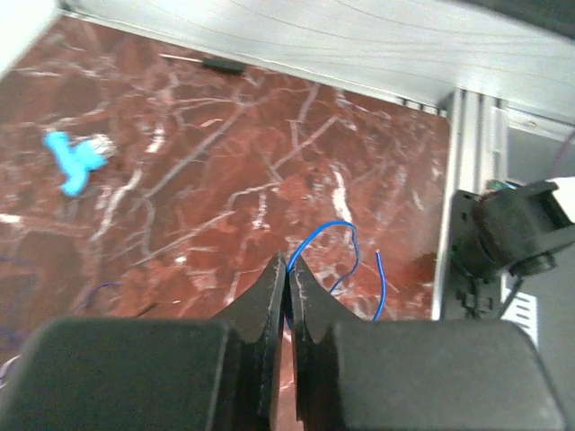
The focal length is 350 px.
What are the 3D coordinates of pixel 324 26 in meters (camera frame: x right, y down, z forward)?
(0.058, -0.307, 0.564)

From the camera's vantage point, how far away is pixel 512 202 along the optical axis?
13.30 inches

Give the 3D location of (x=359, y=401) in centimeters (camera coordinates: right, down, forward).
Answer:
(0.6, 1.6, 2.9)

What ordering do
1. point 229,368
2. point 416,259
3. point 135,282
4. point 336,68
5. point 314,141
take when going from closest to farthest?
point 229,368, point 135,282, point 416,259, point 314,141, point 336,68

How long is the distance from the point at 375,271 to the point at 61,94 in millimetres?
532

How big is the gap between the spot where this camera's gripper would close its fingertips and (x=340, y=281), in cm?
30.1

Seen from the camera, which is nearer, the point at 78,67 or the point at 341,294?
the point at 341,294

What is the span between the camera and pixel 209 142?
51.3 centimetres

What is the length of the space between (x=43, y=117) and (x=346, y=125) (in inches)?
17.78

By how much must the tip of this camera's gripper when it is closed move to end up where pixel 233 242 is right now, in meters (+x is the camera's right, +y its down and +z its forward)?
(-0.064, 0.016, 0.298)

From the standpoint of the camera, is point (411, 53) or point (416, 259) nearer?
point (416, 259)

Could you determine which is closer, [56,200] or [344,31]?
[56,200]

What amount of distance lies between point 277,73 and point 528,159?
1.376 ft

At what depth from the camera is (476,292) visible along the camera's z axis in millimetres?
429

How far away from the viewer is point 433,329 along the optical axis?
0.034m

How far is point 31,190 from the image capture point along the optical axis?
46.0 cm

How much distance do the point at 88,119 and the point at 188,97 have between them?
0.149 meters

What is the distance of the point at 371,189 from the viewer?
497 mm

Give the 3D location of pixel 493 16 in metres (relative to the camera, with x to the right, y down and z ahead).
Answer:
(0.284, -0.277, 0.481)

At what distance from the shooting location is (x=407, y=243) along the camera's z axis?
465mm

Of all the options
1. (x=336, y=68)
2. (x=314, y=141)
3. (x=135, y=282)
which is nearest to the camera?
(x=135, y=282)

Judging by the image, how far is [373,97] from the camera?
575mm

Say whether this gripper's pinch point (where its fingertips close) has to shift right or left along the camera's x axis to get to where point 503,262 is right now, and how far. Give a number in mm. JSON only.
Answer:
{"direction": "right", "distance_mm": 215}

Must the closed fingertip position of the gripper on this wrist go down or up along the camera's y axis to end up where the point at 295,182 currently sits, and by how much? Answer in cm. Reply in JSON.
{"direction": "up", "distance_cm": 6.5}

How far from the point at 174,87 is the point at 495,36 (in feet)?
1.595

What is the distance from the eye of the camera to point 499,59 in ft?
1.740

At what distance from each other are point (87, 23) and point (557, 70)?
2.515ft
